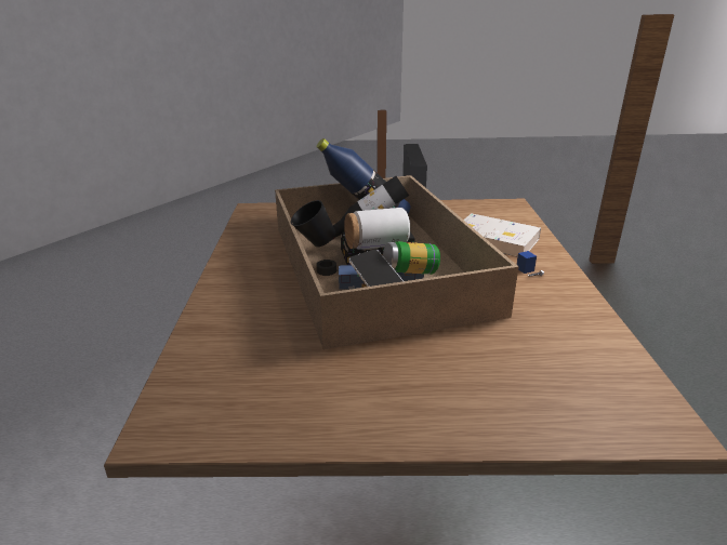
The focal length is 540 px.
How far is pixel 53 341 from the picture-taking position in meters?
2.558

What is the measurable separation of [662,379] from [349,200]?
908 millimetres

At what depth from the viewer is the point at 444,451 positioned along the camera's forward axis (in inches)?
32.08

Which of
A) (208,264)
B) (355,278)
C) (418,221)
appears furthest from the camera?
(418,221)

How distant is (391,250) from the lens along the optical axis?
1.163 metres

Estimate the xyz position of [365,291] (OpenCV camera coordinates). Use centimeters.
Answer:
(0.3, 3.5, 100.4)

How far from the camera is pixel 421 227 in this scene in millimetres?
1541

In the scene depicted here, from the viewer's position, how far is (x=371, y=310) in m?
1.029

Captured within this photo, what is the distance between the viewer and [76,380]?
2303mm

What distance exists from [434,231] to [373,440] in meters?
0.741

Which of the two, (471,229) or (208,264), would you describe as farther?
(208,264)

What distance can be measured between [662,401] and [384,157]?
2190 mm

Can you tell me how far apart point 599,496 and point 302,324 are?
128.4 cm

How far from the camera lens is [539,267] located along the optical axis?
133.2cm

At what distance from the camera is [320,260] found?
4.487ft

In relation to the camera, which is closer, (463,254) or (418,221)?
(463,254)

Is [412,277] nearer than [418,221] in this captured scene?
Yes

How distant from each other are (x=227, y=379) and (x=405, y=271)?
44.5cm

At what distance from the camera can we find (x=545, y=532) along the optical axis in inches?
65.92

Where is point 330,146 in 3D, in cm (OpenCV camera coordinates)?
(-8.5, -32.7, 139.8)

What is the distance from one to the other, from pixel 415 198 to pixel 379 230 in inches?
13.99

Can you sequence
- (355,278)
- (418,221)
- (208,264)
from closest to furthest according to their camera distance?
(355,278) → (208,264) → (418,221)

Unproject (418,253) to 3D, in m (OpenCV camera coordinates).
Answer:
(0.118, -0.041, 1.170)
